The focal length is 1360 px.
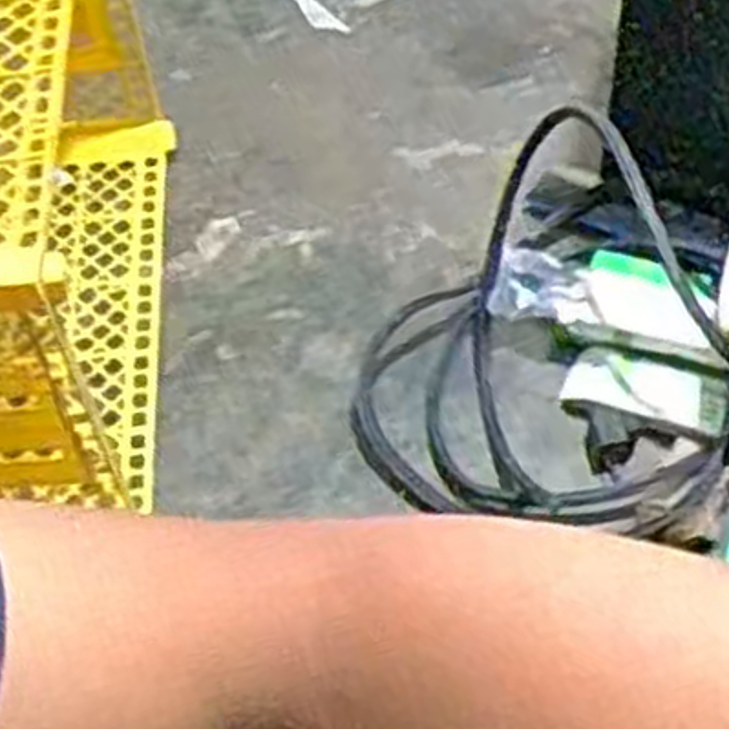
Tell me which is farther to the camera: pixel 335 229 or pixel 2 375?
pixel 335 229

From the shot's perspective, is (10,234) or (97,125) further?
(97,125)

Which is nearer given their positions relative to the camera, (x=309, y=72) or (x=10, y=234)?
(x=10, y=234)

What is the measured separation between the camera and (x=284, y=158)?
1.18 metres

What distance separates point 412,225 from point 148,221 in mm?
215

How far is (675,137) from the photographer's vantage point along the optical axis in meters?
1.03

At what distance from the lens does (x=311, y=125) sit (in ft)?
3.95

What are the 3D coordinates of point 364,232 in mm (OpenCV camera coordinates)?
(0, -109, 1135)

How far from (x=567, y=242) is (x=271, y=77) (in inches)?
12.90

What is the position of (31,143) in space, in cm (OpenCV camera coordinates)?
(-19.0, -12.6, 78.5)

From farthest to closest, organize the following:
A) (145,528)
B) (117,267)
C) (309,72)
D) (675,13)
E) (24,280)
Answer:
(309,72) → (117,267) → (675,13) → (24,280) → (145,528)

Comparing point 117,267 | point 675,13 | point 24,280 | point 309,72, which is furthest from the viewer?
point 309,72

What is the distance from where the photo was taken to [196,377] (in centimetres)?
105.2

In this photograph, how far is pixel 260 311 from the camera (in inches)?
42.81

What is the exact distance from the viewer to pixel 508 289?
1037mm

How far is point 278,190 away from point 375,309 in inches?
6.28

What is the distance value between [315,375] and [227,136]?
269mm

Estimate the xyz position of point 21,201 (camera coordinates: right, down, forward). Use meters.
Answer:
(-0.189, -0.089, 0.755)

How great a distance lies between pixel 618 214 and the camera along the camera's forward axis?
42.80 inches

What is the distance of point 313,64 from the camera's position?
1.25 meters

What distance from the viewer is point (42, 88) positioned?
2.675ft

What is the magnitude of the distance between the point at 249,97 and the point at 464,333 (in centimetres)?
33.3

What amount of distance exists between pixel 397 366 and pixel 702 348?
0.751ft
